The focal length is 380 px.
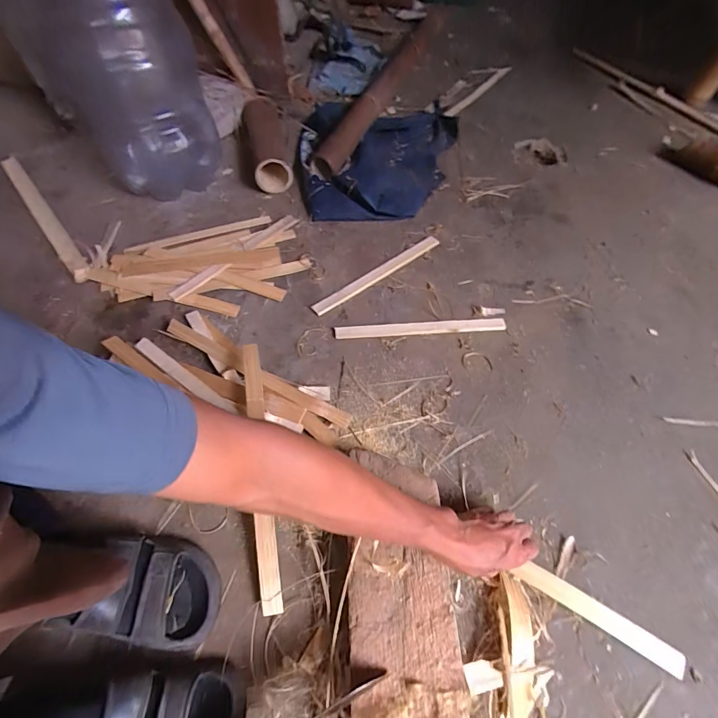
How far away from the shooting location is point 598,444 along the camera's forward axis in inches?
22.83

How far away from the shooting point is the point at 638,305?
2.354ft

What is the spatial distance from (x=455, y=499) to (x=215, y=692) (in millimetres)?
356

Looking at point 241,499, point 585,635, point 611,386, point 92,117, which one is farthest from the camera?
point 92,117

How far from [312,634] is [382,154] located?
939mm

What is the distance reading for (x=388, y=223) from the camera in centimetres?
82.6

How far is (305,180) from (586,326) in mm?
668

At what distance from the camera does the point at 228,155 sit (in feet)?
3.199

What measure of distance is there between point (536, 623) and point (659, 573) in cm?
18.2

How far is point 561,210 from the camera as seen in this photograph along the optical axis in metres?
0.846

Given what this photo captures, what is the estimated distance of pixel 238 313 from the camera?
71.3 cm

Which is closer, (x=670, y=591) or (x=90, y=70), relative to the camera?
(x=670, y=591)

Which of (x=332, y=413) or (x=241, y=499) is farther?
(x=332, y=413)

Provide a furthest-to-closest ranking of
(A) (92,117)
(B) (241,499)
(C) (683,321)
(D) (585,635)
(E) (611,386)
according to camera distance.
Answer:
(A) (92,117) → (C) (683,321) → (E) (611,386) → (D) (585,635) → (B) (241,499)

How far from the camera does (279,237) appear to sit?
80.2cm

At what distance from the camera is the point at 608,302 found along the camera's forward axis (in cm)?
72.1

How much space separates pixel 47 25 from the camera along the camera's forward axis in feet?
2.393

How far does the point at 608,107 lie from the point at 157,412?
130.5 centimetres

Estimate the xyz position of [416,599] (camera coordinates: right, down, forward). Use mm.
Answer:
(65, 272, 435)

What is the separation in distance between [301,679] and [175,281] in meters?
0.656

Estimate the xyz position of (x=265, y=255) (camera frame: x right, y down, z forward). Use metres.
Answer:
(-0.189, -0.208, 0.771)

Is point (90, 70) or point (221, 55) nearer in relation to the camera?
point (90, 70)

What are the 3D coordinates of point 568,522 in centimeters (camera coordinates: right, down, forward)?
(28.4, 22.3, 52.2)
